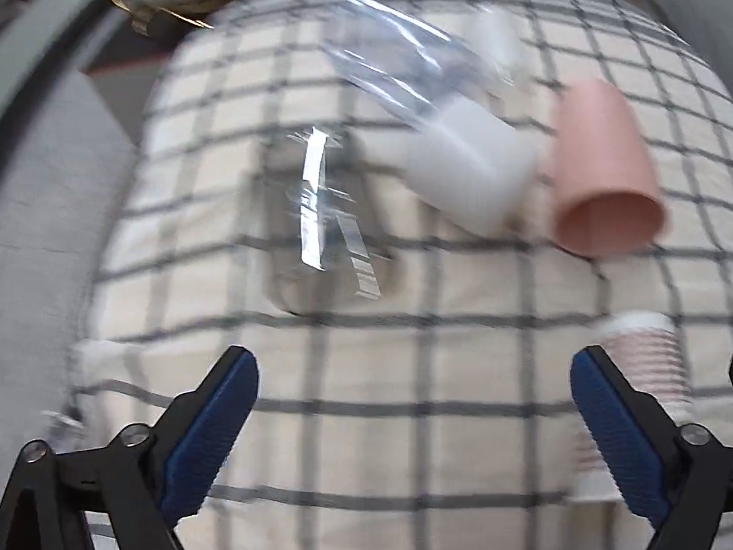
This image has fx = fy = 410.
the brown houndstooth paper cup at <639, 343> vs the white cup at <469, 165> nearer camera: brown houndstooth paper cup
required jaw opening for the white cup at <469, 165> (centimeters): 6.7
